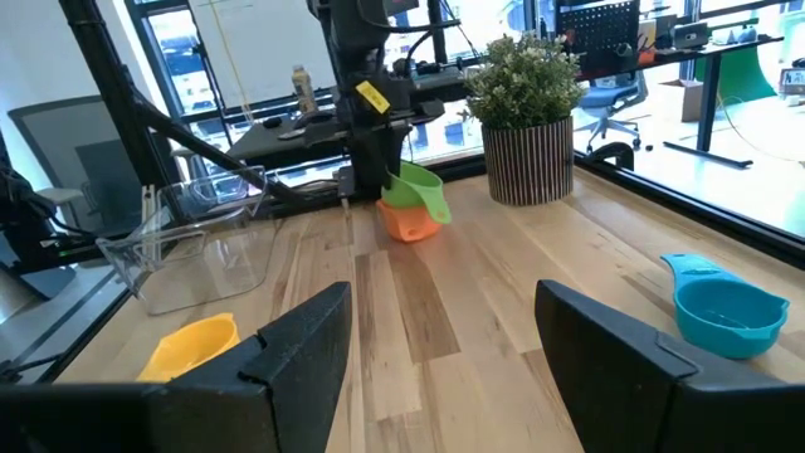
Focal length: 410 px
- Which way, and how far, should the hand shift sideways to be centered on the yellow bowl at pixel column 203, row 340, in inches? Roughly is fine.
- It's 8 in left.
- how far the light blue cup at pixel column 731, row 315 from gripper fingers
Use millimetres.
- approx 316 mm
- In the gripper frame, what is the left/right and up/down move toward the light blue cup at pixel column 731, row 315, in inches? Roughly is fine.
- Go 9 in right and 5 in down.
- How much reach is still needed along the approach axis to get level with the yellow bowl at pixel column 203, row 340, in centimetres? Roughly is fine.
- About 23 cm along the axis.
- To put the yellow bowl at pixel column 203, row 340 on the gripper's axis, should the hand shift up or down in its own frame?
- It's down.
